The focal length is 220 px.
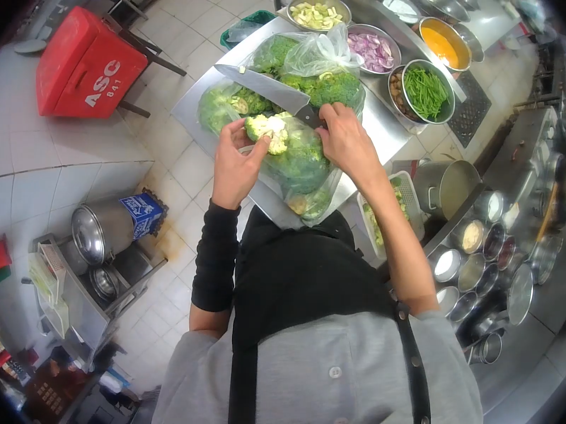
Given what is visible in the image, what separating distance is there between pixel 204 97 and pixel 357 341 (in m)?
0.524

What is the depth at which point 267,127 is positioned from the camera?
334 millimetres

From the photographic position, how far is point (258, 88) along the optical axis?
1.371ft

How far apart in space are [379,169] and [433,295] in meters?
0.255

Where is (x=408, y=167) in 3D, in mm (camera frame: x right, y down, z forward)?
(768, -277, 1162)

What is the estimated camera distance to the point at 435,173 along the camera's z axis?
2.690 ft

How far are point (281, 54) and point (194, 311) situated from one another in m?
0.542

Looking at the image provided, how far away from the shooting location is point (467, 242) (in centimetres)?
57.5

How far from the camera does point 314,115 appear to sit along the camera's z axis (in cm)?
39.5

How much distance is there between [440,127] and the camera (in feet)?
4.405

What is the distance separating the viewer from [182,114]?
22.83 inches

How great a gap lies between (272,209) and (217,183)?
285 mm

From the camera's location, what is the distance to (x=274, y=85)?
0.405 metres

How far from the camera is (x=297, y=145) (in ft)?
1.264

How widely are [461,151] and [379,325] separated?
1.959m

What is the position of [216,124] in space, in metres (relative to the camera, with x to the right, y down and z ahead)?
(-0.145, -0.191, 0.434)

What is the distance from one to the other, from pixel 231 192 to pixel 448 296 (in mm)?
890

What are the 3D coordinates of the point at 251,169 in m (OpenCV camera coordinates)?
(-0.045, -0.060, 0.301)
